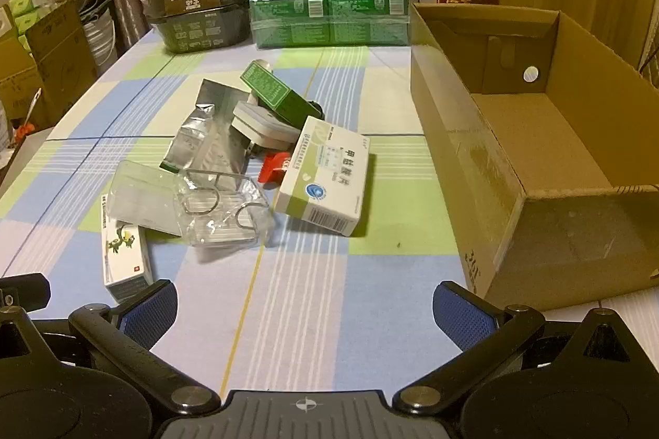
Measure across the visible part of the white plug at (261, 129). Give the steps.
Actual size ≈ 3.6 cm
Endpoints: (253, 143), (272, 114)
Size in pixels = √((272 - 253)² + (143 - 114)²) = 35 px
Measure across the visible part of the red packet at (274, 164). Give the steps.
Actual size ≈ 3.7 cm
Endpoints: (268, 185), (279, 152)
Size in pixels = √((279 - 268)² + (185 - 152)²) = 35 px
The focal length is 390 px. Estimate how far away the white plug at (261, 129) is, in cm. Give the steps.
Distance = focal length × actual size / size in pixels = 390 × 3.6 / 35 = 40.1 cm
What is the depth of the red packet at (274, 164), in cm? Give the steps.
Distance = focal length × actual size / size in pixels = 390 × 3.7 / 35 = 41.2 cm
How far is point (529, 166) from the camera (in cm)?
37.9
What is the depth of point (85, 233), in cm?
37.4
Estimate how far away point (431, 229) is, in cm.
33.7
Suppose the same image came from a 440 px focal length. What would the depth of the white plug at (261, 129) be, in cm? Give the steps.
Distance = focal length × actual size / size in pixels = 440 × 3.6 / 35 = 45.3 cm
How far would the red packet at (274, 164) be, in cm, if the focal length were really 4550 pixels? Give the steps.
Distance = focal length × actual size / size in pixels = 4550 × 3.7 / 35 = 481.0 cm
